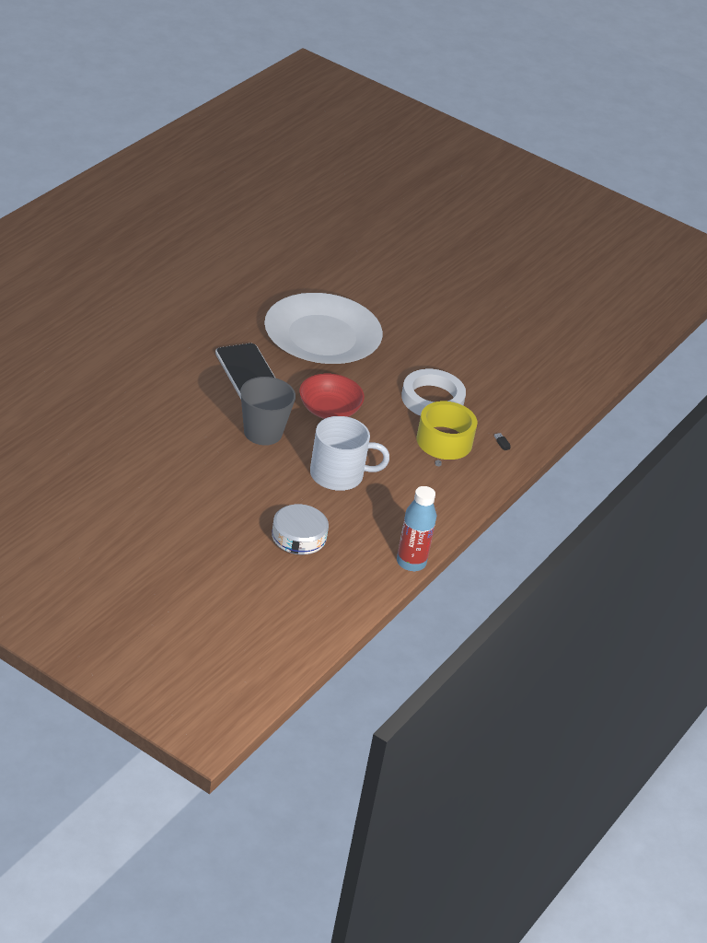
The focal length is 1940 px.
**What's the depth of the can at (300, 529) in this frame? No need to be exact. Tell me briefly.**
Close to 3.0 meters.

**between the mug at (342, 453) and the spot at pixel (399, 107) which is further from camera
Answer in a sentence.**
The spot at pixel (399, 107) lies farther out.

**Of the spot at pixel (464, 562) and the spot at pixel (610, 232), which is a longer way from the camera? Answer in a sentence.**
The spot at pixel (464, 562) is the more distant one.

**Is the spot at pixel (636, 412) located more distant from the camera compared to the cup at (266, 409)?**
Yes

**How far is the spot at pixel (451, 457) from me, looking through this camera? No need to be exact. Tell me briefly.**
About 3.2 meters from the camera.

**Can you tell me whether the spot at pixel (346, 452) or the spot at pixel (412, 251) is closer to the camera? Tell me briefly.**
The spot at pixel (346, 452).

